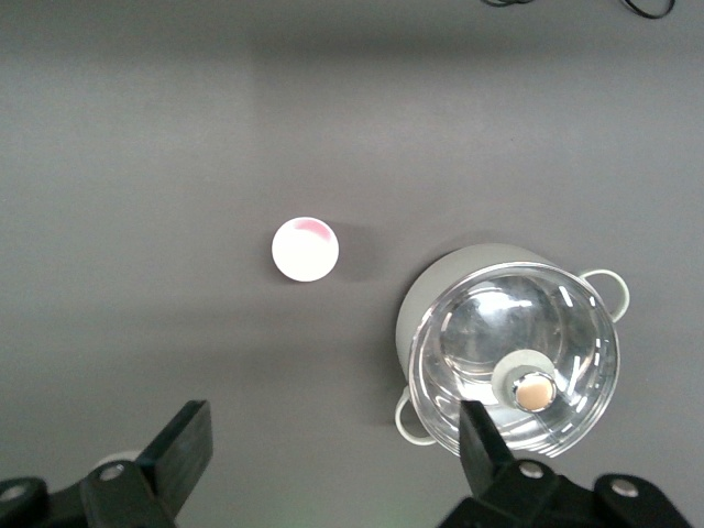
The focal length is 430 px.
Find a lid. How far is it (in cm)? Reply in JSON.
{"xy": [519, 338], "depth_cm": 57.0}
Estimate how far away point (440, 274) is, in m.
0.519
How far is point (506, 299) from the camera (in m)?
0.565
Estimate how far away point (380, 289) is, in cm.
59.8
